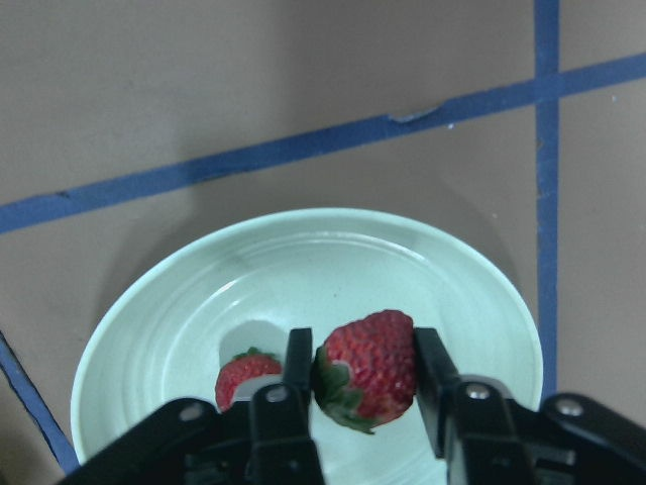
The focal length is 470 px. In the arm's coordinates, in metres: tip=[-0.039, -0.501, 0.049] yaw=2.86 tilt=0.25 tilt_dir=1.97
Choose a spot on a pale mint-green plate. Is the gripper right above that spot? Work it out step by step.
Pale mint-green plate: pixel (317, 268)
Going straight down, the gripper lands at: (365, 355)
Error right in the image ≈ -0.011 m
Error up in the image ≈ 0.014 m
Image right, in the arm's axes = (cos(yaw), sin(yaw)) = (cos(2.86), sin(2.86)) = (-0.961, 0.278)
Image up, in the arm's axes = (-sin(yaw), cos(yaw)) = (-0.278, -0.961)
Move = error right × image right + error up × image up = -0.011 × (-0.961, 0.278) + 0.014 × (-0.278, -0.961) = (0.007, -0.017) m
Goal = tip + move = (-0.039, -0.501) + (0.007, -0.017) = (-0.032, -0.518) m
Length of the move = √(0.007² + (-0.017)²) = 0.018 m
Lined up (within 0.02 m)? 0.018 < 0.02, so yes
